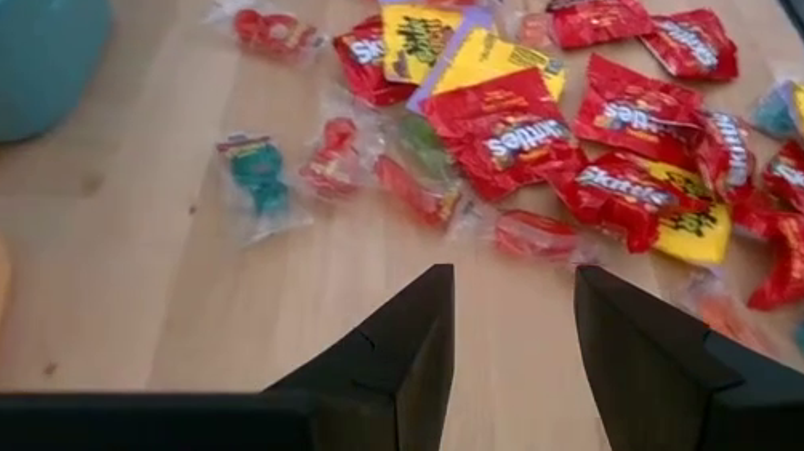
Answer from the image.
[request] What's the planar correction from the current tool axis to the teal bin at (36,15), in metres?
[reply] Move 0.204 m to the left and 0.054 m up.
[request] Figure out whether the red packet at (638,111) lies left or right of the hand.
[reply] Hmm, right.
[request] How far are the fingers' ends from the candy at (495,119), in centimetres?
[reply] Roughly 19.3 cm.
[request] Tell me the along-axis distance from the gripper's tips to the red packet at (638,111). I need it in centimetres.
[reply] Still 22.5 cm.
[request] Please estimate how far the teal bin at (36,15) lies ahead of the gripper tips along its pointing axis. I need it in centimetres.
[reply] Looks like 14.2 cm.
